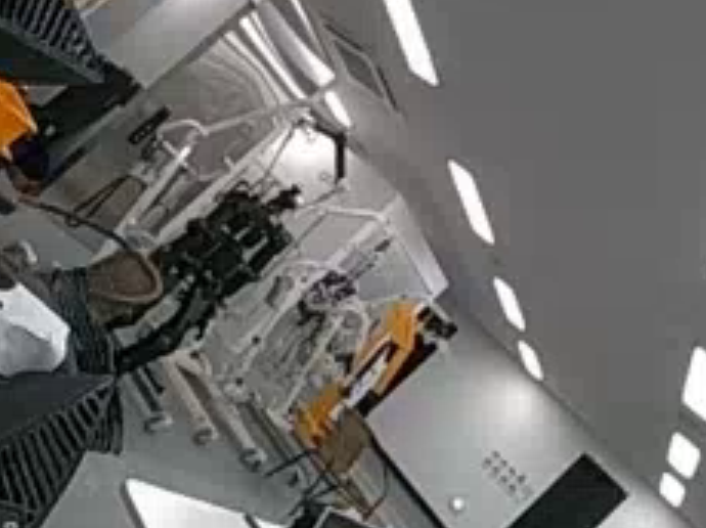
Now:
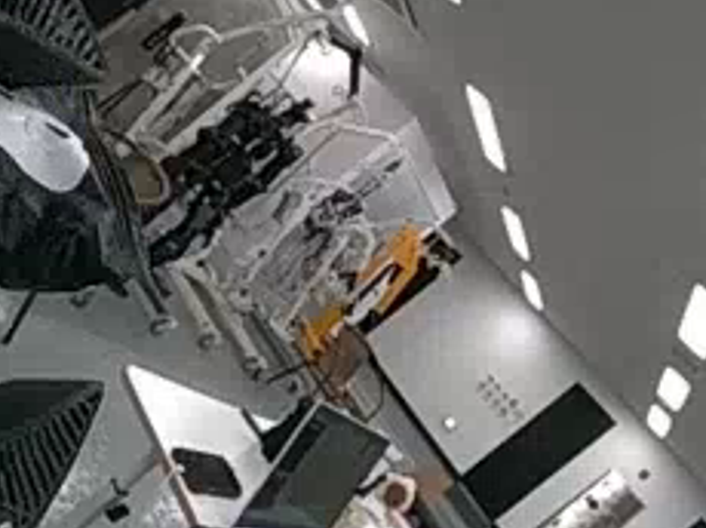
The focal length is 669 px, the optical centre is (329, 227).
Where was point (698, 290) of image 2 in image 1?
[698, 354]
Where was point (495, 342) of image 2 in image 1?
[497, 416]
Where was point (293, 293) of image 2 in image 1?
[289, 379]
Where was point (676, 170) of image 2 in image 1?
[664, 235]
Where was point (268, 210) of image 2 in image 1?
[260, 295]
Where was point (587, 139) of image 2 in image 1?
[573, 209]
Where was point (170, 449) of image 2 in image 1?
out of view
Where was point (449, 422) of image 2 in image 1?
[457, 502]
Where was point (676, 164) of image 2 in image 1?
[663, 229]
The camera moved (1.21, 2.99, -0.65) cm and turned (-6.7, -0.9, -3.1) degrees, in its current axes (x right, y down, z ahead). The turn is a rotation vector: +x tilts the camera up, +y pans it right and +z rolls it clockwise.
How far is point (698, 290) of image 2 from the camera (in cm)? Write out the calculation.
In image 1: (698, 354)
Lens distortion: small
Corrected for the turn = (698, 354) rotated by (6.7, 0.9, 3.1) degrees = (700, 295)
Parallax in y = 295 - 290 = 5 px, too small to triangulate
Depth by eye ≈ 444.6 cm
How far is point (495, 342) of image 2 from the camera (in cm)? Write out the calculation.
In image 1: (497, 416)
Lens distortion: small
Corrected for the turn = (497, 416) rotated by (6.7, 0.9, 3.1) degrees = (495, 343)
Parallax in y = 343 - 342 = 1 px, too small to triangulate
Depth by eye ≈ 806.1 cm
